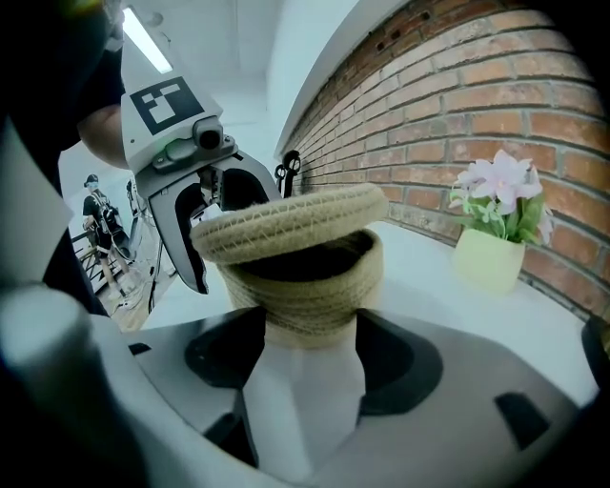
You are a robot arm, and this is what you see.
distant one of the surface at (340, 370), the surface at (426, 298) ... surface at (426, 298)
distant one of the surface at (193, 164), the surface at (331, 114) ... surface at (331, 114)
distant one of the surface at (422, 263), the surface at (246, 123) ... surface at (246, 123)
